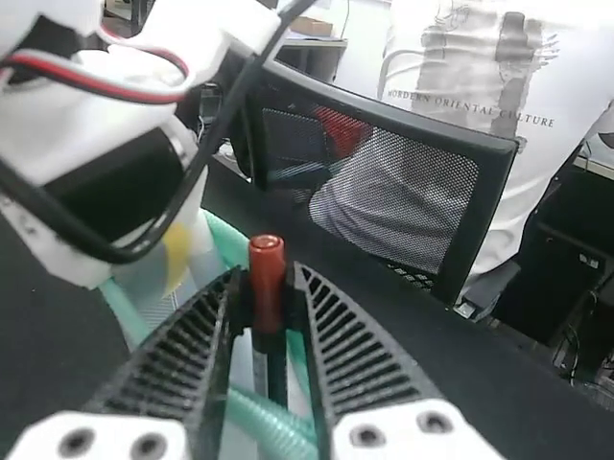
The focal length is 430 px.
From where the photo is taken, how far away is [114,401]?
0.274 ft

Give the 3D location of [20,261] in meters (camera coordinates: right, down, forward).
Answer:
(-0.230, 0.031, 0.359)

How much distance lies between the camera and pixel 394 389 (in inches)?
3.41

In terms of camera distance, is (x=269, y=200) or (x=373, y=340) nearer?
(x=373, y=340)

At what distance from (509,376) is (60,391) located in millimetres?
339

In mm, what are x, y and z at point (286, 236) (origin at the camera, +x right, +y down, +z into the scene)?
(-16, 14, 459)

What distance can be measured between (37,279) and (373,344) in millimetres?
337

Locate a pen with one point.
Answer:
(268,250)

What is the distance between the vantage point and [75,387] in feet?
0.93

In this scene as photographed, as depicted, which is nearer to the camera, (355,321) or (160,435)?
(160,435)

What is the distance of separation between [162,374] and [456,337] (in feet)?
1.14

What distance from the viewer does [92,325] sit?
323mm

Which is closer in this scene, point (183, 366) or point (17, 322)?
point (183, 366)

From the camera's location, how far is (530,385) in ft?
1.18

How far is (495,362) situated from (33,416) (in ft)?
1.14

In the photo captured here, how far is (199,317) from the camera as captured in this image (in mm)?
107

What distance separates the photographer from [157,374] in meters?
0.09

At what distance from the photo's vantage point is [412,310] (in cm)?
40.5

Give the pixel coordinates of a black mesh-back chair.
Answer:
[384, 183]
